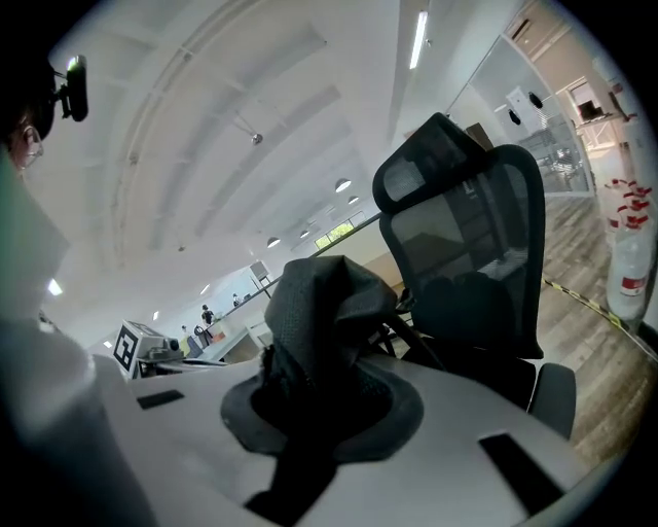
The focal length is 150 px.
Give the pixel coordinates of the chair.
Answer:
(473, 227)

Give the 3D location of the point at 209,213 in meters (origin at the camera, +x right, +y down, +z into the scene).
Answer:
(-3.247, -1.411, 3.439)

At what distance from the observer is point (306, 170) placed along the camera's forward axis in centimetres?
383.2

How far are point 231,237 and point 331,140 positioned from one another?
433.2cm

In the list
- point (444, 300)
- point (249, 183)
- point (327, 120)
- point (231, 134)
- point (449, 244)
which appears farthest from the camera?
point (249, 183)

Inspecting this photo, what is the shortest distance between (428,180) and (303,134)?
12.237 ft

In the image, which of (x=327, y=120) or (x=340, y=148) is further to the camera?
(x=340, y=148)

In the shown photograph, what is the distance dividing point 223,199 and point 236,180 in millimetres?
658

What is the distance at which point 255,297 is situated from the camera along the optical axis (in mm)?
1572

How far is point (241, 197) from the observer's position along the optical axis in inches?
143.30

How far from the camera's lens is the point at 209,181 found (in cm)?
258.4

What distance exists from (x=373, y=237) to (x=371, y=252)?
12.4 centimetres

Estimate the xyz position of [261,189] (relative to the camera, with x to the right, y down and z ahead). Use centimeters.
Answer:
(-187.5, -208.8, 380.7)

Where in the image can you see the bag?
(319, 299)

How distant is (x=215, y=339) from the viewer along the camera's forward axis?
191.0 cm

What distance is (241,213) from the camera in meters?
4.212

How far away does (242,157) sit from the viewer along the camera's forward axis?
2610 mm

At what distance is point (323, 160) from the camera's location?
3.692 m

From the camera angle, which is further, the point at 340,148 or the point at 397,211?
the point at 340,148
